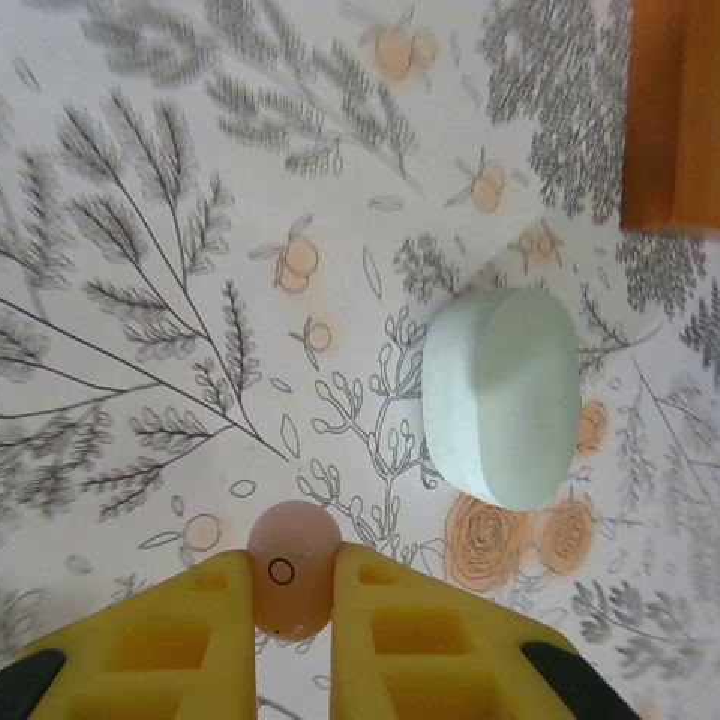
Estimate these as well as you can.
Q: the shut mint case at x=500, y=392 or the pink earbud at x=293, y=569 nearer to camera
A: the pink earbud
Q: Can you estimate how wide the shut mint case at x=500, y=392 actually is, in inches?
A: roughly 1.7 in
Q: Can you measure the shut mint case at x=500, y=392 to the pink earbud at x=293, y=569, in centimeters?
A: It's about 8.2 cm.
